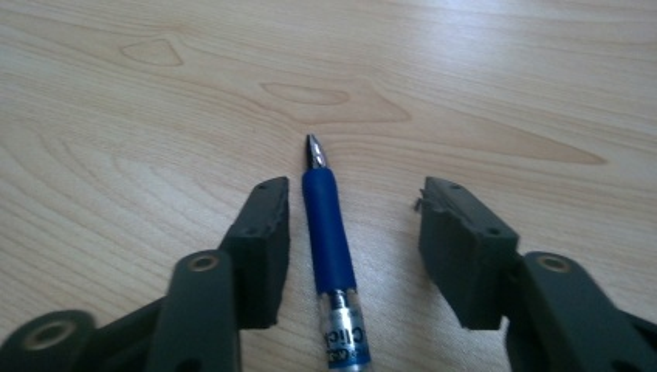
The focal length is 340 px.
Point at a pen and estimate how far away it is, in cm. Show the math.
Position in the image: (341, 313)
Edges: (313, 257), (347, 251)
Size in the image = √((347 − 313)² + (257 − 251)²) = 35 px
Physical size ≈ 1.0 cm
Distance = focal length × physical size / size in the image = 340 × 1.0 / 35 = 9.7 cm
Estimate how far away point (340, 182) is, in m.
0.118
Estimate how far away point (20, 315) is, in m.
0.100
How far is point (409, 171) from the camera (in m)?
0.120
